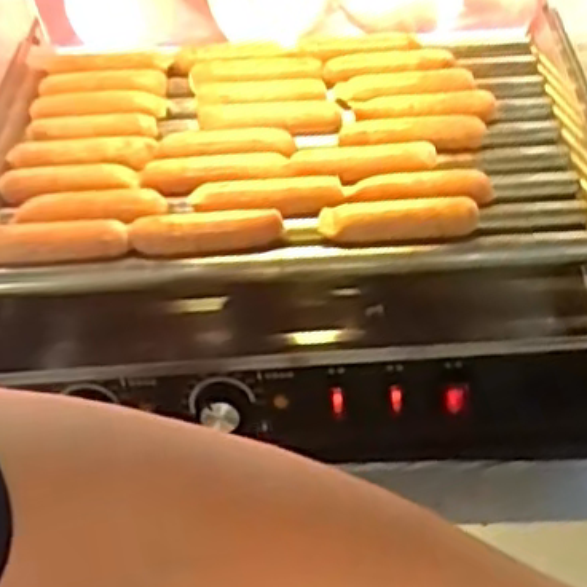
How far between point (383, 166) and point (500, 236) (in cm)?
11.0

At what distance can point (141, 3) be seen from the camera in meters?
0.957

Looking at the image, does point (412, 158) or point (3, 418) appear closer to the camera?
point (3, 418)

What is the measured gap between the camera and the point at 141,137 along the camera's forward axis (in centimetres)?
79.8

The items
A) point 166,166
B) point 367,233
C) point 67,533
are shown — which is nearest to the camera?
point 67,533

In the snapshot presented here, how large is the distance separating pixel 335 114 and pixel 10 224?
28.5cm

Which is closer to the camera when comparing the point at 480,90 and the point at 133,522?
the point at 133,522

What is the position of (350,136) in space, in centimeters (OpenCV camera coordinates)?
(4.6, -12.6, 76.4)

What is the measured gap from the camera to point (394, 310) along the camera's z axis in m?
0.756

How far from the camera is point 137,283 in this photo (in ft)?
2.323

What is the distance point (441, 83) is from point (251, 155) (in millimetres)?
190

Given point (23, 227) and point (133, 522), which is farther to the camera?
point (23, 227)

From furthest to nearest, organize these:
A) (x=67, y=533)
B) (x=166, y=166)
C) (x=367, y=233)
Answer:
(x=166, y=166) → (x=367, y=233) → (x=67, y=533)

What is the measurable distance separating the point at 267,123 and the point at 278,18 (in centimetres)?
24.9

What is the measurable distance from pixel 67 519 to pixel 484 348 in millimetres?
480

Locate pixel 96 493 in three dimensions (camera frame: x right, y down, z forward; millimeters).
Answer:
(-59, 60, 278)

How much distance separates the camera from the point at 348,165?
737 millimetres

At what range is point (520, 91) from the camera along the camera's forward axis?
0.843m

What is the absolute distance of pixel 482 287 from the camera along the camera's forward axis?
0.749 metres

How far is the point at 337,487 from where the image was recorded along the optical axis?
0.304 meters

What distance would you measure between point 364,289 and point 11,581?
0.512 metres

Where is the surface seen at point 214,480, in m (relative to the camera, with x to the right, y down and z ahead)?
(-0.025, 0.059, 0.294)

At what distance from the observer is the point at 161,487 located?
0.285 metres
